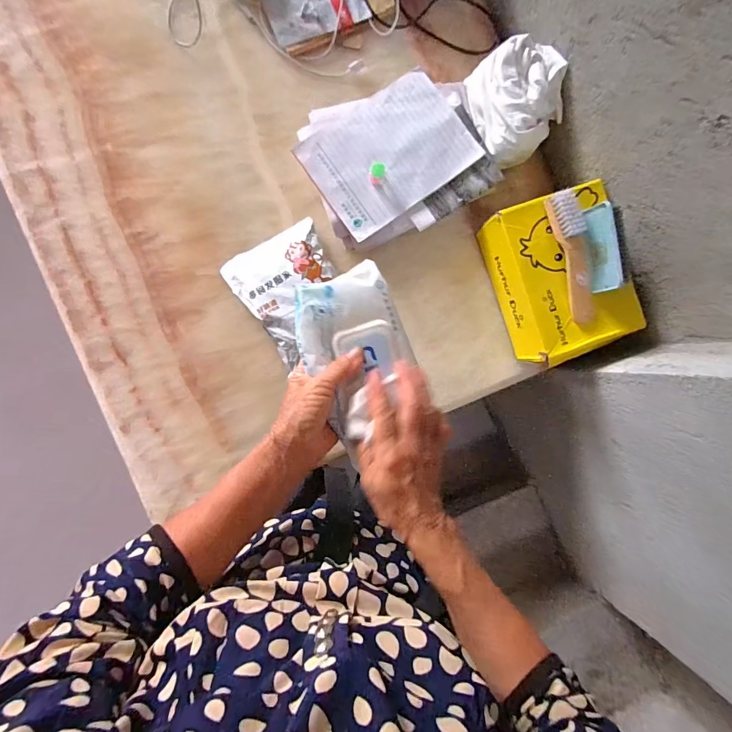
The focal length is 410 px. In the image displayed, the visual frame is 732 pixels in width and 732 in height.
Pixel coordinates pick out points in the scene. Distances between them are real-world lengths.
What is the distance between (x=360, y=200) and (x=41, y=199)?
50.9 centimetres

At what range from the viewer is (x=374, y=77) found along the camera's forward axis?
0.700m

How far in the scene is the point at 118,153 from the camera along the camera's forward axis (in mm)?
661

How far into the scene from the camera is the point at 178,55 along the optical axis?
677 mm

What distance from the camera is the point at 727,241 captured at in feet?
1.714

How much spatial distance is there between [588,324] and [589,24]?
1.415 ft

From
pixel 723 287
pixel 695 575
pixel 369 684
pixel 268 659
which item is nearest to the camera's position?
pixel 369 684

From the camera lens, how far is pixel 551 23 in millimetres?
634

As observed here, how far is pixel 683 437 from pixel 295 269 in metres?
0.613

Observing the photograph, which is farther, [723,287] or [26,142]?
[26,142]

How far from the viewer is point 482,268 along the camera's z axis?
2.429 ft

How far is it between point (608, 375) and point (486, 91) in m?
0.505

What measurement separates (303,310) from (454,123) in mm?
499

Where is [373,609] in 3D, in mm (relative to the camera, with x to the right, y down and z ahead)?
(5, 176, 294)

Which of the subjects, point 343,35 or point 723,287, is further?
point 343,35

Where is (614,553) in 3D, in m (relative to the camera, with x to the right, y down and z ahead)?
(0.520, 0.394, 0.849)

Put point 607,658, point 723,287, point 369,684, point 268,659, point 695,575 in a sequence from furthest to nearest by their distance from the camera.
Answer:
1. point 607,658
2. point 695,575
3. point 723,287
4. point 268,659
5. point 369,684

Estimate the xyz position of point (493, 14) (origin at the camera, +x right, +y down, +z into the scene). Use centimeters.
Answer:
(23.1, -63.5, 73.3)

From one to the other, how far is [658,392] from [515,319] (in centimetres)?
23.2

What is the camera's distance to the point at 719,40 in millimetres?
451

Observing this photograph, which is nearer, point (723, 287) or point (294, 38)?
point (723, 287)

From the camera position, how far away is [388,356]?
40.1 cm

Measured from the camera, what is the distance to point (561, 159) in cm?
71.0
